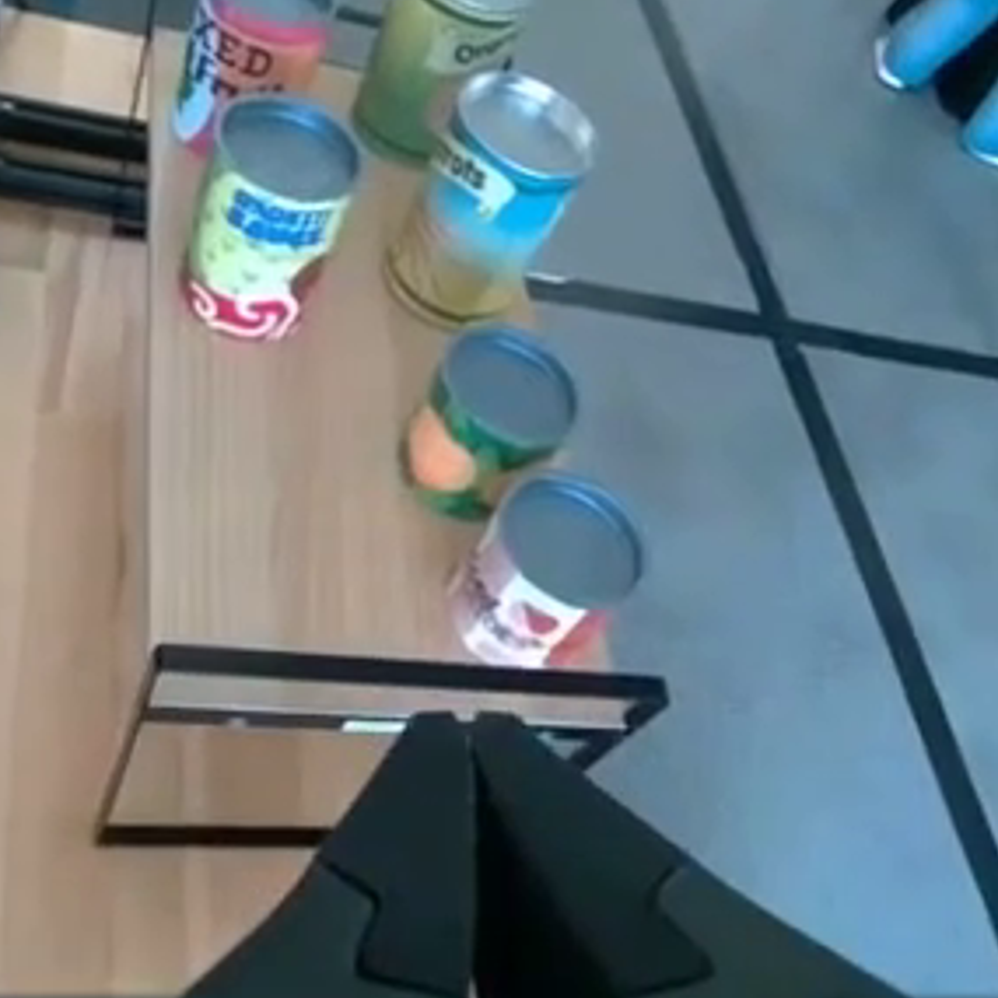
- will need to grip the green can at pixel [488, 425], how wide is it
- 0.056 m.
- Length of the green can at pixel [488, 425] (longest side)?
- 0.084 m.
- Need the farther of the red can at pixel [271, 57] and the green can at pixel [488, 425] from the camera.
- The red can.
